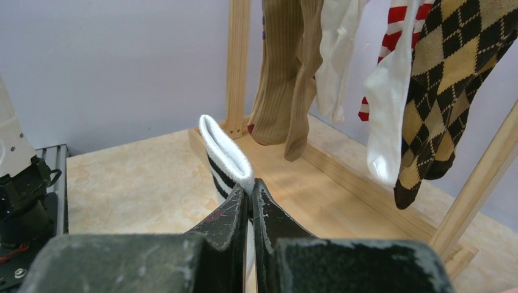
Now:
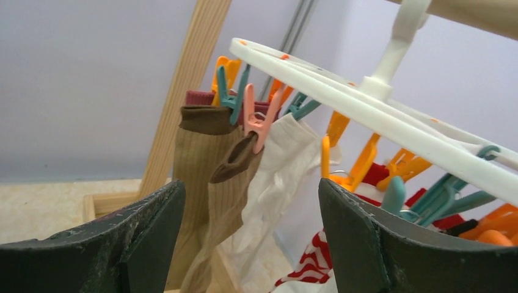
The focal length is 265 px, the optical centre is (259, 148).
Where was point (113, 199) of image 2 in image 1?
hidden
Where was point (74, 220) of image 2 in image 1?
[186, 151]
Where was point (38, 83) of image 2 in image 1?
[131, 56]
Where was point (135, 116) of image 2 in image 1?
[202, 68]
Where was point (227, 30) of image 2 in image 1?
out of view
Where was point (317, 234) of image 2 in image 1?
[384, 37]
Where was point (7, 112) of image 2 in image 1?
[117, 86]
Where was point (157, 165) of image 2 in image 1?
[235, 88]
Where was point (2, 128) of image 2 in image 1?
[116, 101]
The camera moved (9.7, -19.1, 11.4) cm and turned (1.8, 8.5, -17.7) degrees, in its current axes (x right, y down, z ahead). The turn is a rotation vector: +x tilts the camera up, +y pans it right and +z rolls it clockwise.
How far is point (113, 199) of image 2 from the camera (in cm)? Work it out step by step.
Same point in image 1: hidden, so can't triangulate
Depth ≈ 55.9 cm
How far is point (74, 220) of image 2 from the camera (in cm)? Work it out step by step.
Same point in image 1: (186, 151)
Lens distortion: small
With the camera's turn undone = (186, 151) rotated by (-1.8, -8.5, 17.7) degrees = (144, 130)
Shift in y = 130 - 220 = -90 px
Pixels from centre = 130 - 148 = -18 px
Depth = (focal length × move down - pixels from centre × move ahead) / shift = (265 × (-19.1) - (-18) × 11.4) / (-90) = (-5061.5 - (-205.2)) / (-90) = -4856.3 / (-90) = 54.0 cm
